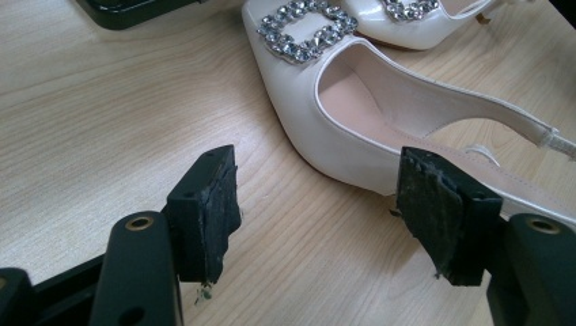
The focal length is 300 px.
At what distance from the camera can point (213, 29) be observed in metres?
0.20

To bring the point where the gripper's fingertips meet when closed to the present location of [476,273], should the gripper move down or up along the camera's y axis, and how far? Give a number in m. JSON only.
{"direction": "down", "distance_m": 0.027}

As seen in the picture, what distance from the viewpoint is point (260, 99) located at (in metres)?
0.19

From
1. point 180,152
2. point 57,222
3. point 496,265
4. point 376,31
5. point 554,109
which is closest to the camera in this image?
point 496,265

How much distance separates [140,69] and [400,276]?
0.20 metres

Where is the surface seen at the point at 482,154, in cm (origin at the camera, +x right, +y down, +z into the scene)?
(11.1, -0.5, 16.7)

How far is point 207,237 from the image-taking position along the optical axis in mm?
74

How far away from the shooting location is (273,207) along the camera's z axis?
0.17 m

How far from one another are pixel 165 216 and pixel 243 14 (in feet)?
0.51

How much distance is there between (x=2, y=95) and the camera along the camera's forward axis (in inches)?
5.61

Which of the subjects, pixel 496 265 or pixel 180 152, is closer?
pixel 496 265

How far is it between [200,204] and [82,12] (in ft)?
0.56

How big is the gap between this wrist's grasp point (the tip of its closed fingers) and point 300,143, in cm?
6.3

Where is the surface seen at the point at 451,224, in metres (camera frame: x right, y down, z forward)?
(0.042, 0.016, 0.076)

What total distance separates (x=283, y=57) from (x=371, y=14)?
3.88 inches

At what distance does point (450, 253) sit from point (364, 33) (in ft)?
0.65

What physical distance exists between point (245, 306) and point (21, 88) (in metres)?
0.16

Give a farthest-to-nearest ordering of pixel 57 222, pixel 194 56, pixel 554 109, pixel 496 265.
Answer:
pixel 554 109
pixel 194 56
pixel 57 222
pixel 496 265

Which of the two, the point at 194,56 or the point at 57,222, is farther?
the point at 194,56

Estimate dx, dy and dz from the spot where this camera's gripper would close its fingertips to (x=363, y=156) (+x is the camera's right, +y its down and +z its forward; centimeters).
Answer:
(2.9, -0.5, 3.9)

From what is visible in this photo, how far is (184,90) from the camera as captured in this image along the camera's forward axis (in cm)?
17.6

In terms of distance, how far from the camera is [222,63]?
19.1cm

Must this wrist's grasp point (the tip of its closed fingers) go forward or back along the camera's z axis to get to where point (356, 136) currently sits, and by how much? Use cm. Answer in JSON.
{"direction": "forward", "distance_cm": 3.7}

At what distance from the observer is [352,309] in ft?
0.54

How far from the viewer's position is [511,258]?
0.06 m

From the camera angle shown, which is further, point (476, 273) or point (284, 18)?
point (284, 18)

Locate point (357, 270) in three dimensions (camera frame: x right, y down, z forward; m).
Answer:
(0.041, 0.064, 0.174)
